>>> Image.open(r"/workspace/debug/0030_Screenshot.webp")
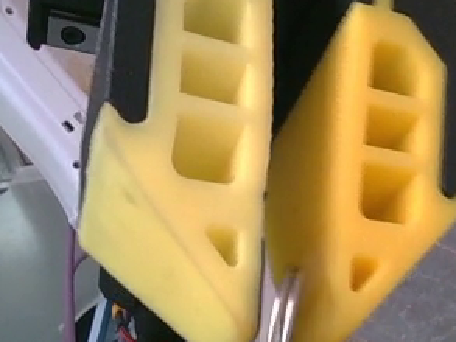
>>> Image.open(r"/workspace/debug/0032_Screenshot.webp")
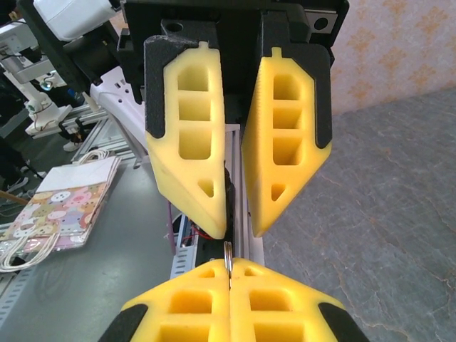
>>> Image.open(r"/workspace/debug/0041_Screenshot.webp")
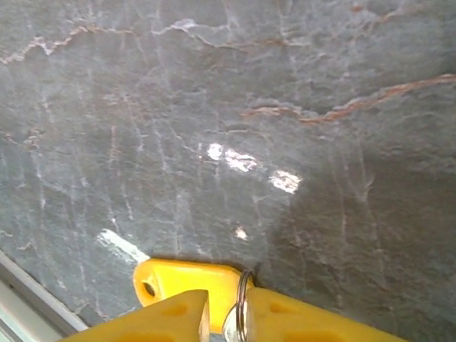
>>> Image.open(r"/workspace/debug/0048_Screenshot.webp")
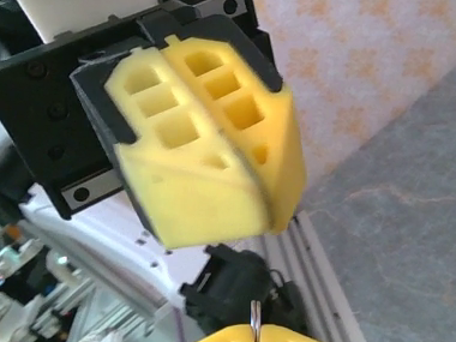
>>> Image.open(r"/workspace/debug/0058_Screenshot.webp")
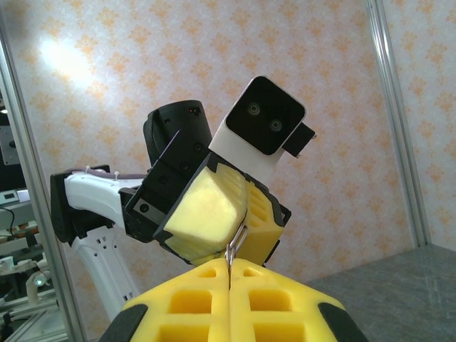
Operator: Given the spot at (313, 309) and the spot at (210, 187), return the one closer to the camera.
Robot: Looks like the spot at (313, 309).
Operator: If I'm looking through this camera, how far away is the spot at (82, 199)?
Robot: Close to 43.1 cm.
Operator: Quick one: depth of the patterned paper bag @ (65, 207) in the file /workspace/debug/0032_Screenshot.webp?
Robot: Its depth is about 68.4 cm.
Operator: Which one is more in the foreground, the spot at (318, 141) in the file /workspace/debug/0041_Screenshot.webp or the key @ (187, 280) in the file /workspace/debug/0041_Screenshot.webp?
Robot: The spot at (318, 141) in the file /workspace/debug/0041_Screenshot.webp is the nearer one.
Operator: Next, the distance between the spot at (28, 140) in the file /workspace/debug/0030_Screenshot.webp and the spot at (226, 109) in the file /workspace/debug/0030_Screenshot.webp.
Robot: The distance is about 33.6 cm.
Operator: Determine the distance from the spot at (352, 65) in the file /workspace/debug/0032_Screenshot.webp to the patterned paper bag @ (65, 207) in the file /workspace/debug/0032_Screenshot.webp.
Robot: Close to 77.7 cm.
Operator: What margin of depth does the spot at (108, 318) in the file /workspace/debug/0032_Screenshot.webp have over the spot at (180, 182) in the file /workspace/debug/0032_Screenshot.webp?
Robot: by 37.5 cm
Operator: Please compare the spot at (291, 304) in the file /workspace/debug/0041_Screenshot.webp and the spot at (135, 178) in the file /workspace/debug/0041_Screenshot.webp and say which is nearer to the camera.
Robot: The spot at (291, 304) in the file /workspace/debug/0041_Screenshot.webp is nearer the lens.
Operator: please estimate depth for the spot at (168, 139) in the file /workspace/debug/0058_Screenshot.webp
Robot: It's 26.0 cm away.
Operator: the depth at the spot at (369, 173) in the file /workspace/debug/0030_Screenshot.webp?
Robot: I'd say 10.3 cm.
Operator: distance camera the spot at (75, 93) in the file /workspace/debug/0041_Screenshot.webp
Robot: Roughly 13.0 cm from the viewpoint.
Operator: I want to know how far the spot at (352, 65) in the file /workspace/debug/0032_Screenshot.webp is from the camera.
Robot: I'd say 65.5 cm.
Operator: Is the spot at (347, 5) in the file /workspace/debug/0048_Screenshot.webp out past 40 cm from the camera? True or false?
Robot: True.
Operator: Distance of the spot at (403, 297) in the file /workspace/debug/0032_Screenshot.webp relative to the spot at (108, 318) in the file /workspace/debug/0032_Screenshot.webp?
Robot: Somewhere around 45.3 cm.
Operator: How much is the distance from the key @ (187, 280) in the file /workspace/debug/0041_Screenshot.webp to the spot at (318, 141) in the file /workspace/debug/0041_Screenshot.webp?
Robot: Just about 6.0 cm.
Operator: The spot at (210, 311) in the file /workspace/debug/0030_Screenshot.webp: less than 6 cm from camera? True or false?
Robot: False.
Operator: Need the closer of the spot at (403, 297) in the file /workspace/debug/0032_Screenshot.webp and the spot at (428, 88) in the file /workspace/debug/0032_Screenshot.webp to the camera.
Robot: That's the spot at (403, 297) in the file /workspace/debug/0032_Screenshot.webp.
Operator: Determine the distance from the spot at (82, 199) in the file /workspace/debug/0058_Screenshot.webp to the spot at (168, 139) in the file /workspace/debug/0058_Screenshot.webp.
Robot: roughly 25.4 cm
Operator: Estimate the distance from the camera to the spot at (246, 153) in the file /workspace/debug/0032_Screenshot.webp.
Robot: The spot at (246, 153) in the file /workspace/debug/0032_Screenshot.webp sits about 11.8 cm away.
